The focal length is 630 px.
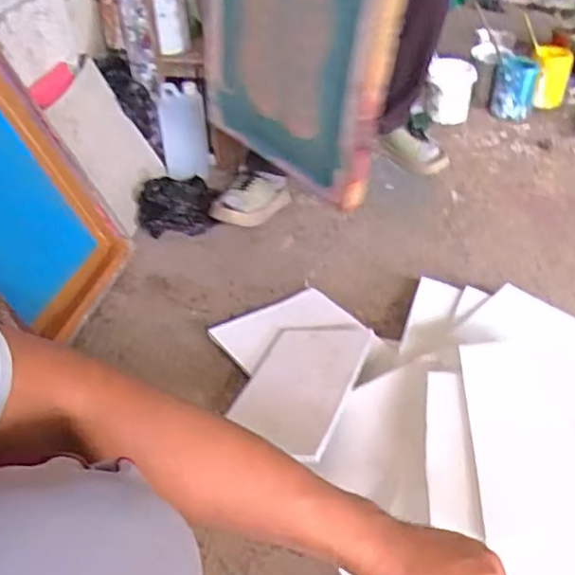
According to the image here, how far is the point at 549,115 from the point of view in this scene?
5.351 ft

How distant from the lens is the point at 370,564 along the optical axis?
1.441ft

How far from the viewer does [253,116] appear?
1.144m

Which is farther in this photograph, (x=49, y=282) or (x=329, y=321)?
(x=49, y=282)

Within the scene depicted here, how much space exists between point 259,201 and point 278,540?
83.6 centimetres

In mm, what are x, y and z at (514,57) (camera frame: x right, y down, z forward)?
(587, -594, 1649)

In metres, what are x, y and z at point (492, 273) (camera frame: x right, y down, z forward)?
(0.374, -0.026, 1.164)

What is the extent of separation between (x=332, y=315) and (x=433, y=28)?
0.627m

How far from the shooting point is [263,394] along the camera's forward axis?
88.4cm

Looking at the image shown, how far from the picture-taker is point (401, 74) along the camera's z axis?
4.476ft

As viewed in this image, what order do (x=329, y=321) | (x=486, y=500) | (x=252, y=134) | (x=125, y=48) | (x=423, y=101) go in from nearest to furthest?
(x=486, y=500) → (x=329, y=321) → (x=252, y=134) → (x=125, y=48) → (x=423, y=101)

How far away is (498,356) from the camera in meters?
0.805

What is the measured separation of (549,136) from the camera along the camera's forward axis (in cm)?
156.5

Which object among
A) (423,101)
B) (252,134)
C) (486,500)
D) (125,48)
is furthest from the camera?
(423,101)

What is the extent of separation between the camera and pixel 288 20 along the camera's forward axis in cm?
108.3

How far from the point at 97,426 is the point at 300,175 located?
82.4 cm

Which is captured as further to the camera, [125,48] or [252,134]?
[125,48]

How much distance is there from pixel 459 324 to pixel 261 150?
1.583 feet

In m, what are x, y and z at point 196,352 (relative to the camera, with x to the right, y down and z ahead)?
(-0.148, 0.106, 1.029)

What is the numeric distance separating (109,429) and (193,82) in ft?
3.438

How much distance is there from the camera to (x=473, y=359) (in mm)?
812

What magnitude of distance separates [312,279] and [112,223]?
388 mm

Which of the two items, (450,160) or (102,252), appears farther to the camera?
(450,160)
